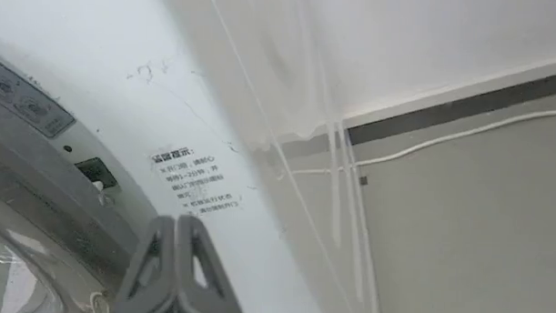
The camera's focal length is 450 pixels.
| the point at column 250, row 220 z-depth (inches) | 8.3 |
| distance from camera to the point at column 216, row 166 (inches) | 7.5 |
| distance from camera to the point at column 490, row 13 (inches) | 28.6 |
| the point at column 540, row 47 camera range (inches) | 29.9 |
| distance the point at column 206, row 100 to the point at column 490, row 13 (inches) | 26.0 |
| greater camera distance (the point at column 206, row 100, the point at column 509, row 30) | point at column 509, row 30 |
